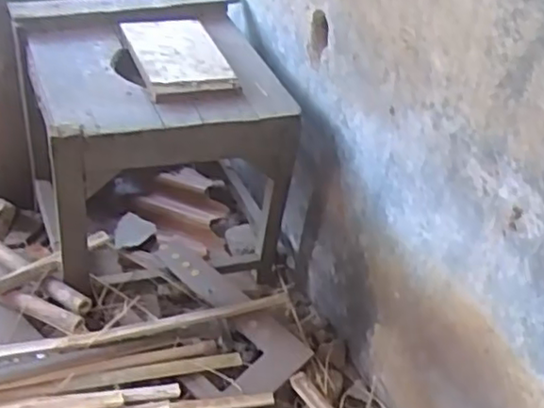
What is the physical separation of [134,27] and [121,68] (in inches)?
5.18

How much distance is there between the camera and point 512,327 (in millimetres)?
853

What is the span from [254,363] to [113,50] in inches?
24.44

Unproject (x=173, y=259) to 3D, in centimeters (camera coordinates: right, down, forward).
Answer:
(-19.5, 11.1, 132.7)

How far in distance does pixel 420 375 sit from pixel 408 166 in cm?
34.0

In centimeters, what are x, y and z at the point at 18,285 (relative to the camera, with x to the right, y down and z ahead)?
(-45.4, 14.7, 119.6)

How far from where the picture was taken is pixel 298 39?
1.24m

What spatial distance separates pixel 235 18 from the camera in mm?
1379

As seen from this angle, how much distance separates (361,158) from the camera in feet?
3.63

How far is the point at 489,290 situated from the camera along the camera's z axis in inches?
34.67

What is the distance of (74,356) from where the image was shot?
1.12 meters

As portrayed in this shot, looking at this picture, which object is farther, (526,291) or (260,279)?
(260,279)

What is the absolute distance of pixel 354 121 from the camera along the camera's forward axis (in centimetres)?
110.4

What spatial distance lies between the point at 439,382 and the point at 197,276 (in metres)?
0.51

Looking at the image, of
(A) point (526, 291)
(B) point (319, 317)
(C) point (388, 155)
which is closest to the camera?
(A) point (526, 291)

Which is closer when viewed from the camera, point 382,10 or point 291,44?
point 382,10

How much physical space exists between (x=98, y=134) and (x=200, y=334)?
1.374 feet

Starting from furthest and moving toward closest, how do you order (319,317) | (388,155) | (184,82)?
(319,317) > (184,82) > (388,155)

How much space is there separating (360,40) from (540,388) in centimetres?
56.4

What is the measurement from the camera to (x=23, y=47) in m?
1.21

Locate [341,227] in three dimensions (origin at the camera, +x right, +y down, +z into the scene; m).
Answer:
(0.127, 0.043, 1.212)

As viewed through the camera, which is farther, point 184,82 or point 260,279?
point 260,279

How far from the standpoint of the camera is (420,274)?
1023mm
